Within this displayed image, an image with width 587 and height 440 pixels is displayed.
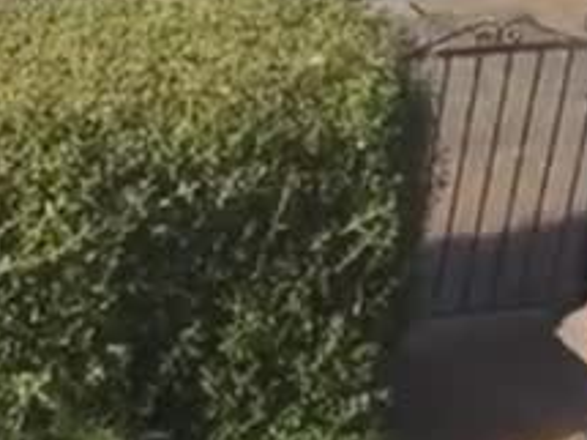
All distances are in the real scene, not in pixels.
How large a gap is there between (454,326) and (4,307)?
199 centimetres

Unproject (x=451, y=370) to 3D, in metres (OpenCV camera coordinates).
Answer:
(0.43, 0.41, 8.68)

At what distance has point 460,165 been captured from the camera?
9.88 m

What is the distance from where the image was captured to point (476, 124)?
1078 centimetres

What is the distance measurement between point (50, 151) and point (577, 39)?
2.10 m

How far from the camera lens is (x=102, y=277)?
730 centimetres

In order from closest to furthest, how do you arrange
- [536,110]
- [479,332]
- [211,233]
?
[211,233]
[479,332]
[536,110]

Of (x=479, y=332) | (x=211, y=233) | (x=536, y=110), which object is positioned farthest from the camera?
(x=536, y=110)

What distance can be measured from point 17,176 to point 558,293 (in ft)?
7.95

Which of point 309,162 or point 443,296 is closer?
point 309,162

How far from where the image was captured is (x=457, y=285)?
9.12 m

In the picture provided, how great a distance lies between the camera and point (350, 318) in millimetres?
7763

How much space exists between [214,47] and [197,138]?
1.40ft

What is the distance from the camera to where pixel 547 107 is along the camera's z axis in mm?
10803

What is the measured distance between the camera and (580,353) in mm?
7776

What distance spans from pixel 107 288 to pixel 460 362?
65.6 inches

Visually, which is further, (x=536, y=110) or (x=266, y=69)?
(x=536, y=110)

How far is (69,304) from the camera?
7312 millimetres

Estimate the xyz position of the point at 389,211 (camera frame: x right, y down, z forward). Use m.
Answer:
(0.23, -0.02, 7.63)

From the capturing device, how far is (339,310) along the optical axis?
7.74 metres

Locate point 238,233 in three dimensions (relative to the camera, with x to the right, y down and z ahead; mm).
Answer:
(-126, 32, 7454)

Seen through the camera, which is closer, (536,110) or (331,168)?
(331,168)

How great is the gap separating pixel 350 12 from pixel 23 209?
46.6 inches
